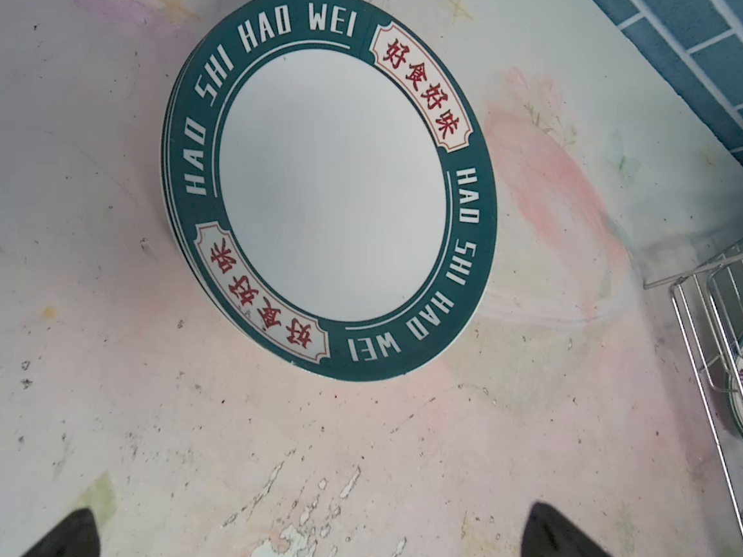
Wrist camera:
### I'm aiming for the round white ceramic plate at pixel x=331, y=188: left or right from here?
right

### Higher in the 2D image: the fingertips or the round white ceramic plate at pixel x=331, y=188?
the round white ceramic plate at pixel x=331, y=188

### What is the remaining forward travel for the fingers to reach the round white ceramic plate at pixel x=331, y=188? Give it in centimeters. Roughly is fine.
17 centimeters

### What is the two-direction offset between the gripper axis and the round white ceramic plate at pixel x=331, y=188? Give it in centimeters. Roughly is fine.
2 centimeters to the right, 2 centimeters up

